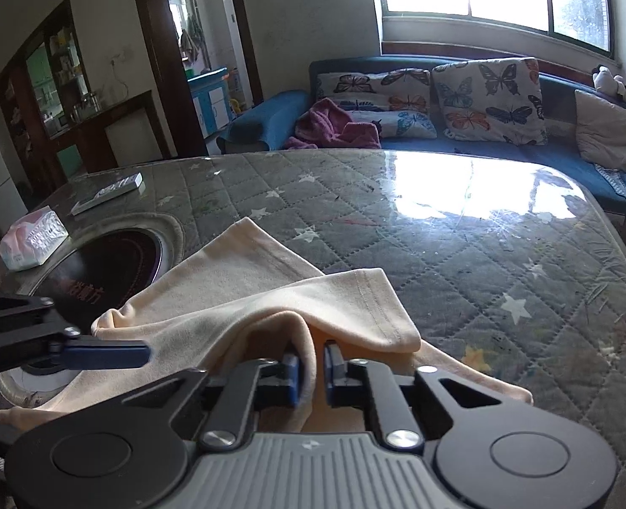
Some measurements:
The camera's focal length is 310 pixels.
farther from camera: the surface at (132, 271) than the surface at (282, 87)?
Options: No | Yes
No
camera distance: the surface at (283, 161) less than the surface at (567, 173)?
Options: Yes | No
Yes
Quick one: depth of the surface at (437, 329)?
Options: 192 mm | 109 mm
192 mm
